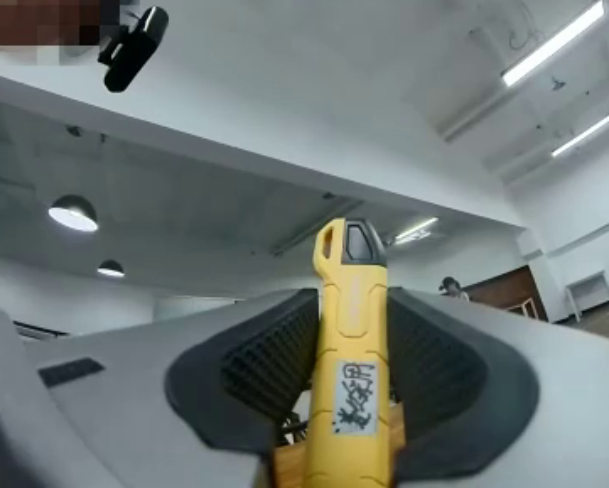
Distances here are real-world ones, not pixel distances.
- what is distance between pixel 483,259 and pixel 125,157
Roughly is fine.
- 7.8 m or so.
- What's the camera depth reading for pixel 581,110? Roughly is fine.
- Close to 2.6 m.
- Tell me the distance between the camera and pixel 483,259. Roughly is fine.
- About 5.6 m from the camera.
